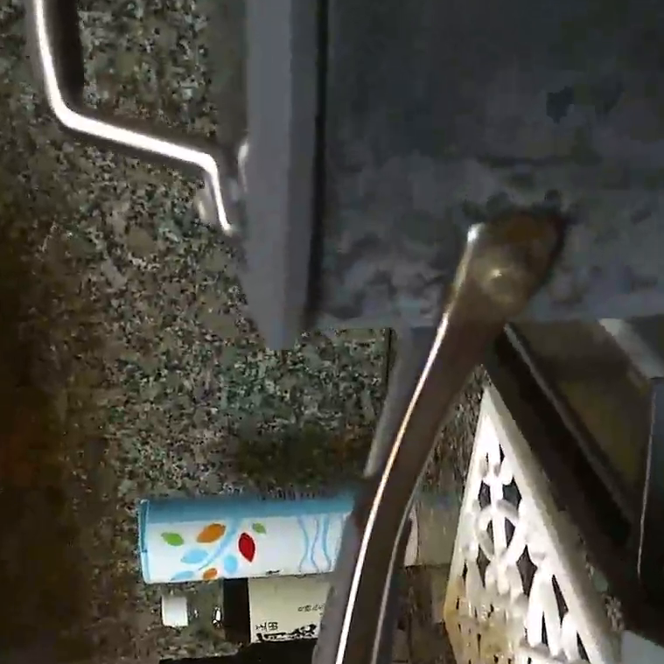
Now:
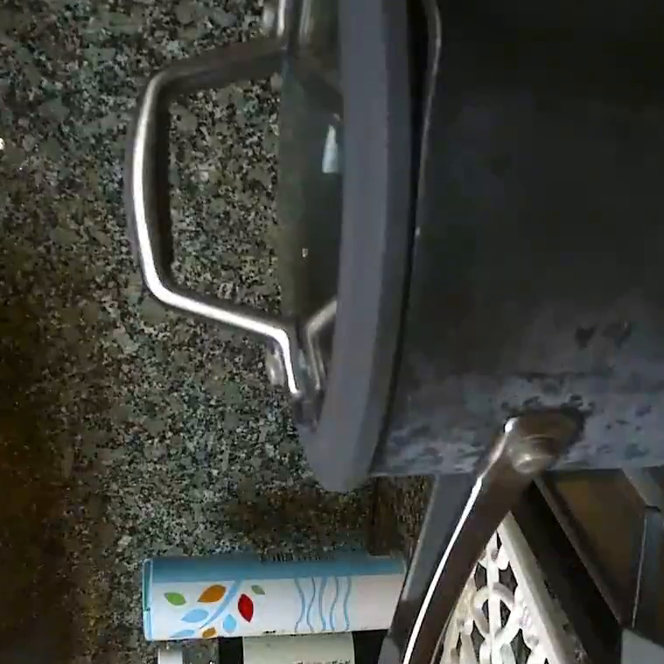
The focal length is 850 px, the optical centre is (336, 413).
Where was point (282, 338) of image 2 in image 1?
[210, 165]
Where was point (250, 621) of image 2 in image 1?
[252, 560]
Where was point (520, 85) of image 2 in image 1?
out of view
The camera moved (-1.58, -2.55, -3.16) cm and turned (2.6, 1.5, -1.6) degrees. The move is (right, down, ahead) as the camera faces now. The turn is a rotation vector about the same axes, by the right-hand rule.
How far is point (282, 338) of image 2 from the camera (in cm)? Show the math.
In image 1: (210, 165)
Lens distortion: small
Without the rotation = (210, 165) rotated by (-2.6, -1.5, 1.6) degrees = (195, 202)
Shift in y = 202 − 338 = -136 px
Pixels from centre = 202 − 413 = -211 px
Depth = (focal length × move down − pixels from centre × move ahead) / shift = (850 × (-2.55) − (-211) × (-3.16)) / (-136) = (-2167.5 − 666.76) / (-136) = -2834.26 / (-136) = 20.8 cm
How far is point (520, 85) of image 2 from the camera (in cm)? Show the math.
In image 1: out of view, so can't triangulate
Depth ≈ 14.1 cm
